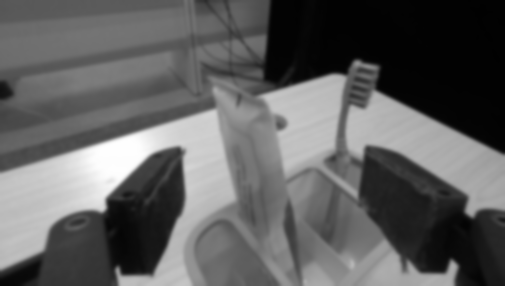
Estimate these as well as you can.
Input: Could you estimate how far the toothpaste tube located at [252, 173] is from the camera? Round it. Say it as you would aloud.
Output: Twelve centimetres.
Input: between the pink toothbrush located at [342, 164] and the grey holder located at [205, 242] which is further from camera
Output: The pink toothbrush.
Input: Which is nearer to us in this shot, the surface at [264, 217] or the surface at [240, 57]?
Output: The surface at [264, 217].
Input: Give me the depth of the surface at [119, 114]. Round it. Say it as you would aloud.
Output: One hundred fifty-four centimetres.
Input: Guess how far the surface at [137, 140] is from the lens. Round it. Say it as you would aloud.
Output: Thirty-eight centimetres.
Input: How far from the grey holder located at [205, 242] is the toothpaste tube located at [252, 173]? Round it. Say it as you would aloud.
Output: Six centimetres.
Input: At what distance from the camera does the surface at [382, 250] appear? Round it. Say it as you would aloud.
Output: Fourteen centimetres.
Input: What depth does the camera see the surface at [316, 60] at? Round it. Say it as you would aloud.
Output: One hundred thirty-two centimetres.
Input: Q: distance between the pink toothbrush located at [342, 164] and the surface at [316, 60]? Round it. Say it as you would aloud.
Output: One hundred twenty-four centimetres.
